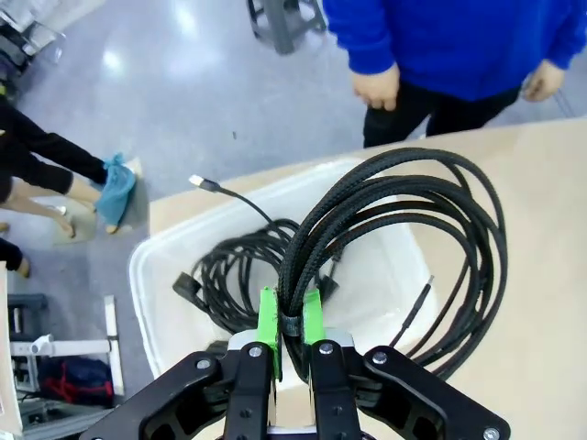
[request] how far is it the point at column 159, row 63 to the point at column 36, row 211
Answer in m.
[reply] Estimated: 1.207 m.
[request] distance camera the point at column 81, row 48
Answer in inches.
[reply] I'd estimate 87.7 in.
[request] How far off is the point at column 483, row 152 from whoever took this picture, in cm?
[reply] Looks like 45.0 cm.
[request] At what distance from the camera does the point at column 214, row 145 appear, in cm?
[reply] 161.3 cm.
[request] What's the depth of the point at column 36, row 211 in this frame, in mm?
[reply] 1471 mm from the camera.
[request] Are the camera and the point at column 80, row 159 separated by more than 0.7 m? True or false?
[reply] True
